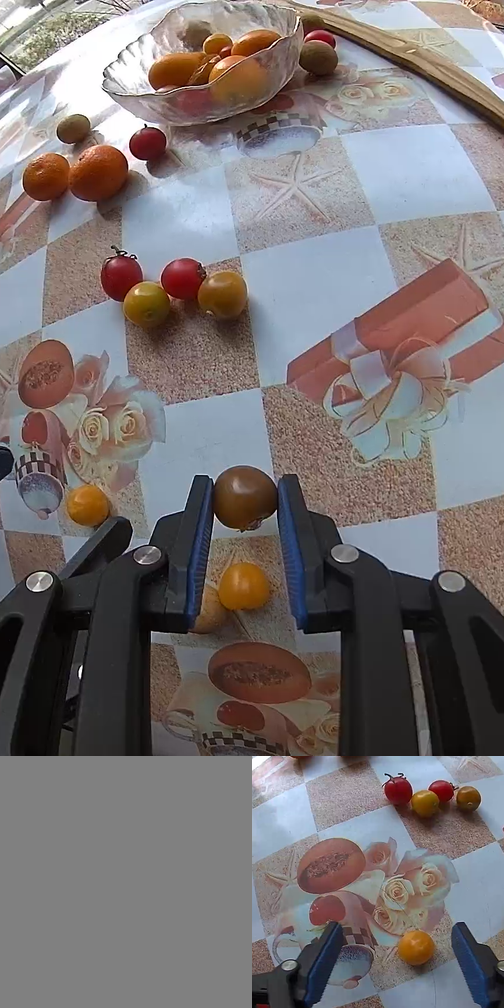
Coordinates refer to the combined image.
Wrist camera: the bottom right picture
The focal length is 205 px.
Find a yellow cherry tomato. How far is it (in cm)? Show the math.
Position in the image: (415, 948)
Endpoints: (397, 950), (435, 946)
Size in the image = √((435 − 397)² + (950 − 946)²) = 38 px
Physical size ≈ 2.3 cm
Depth = focal length × physical size ÷ size in the image = 205 × 2.3 ÷ 38 = 12.4 cm
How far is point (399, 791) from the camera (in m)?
0.15
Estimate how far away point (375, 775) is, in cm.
17.4
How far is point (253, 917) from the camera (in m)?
0.13
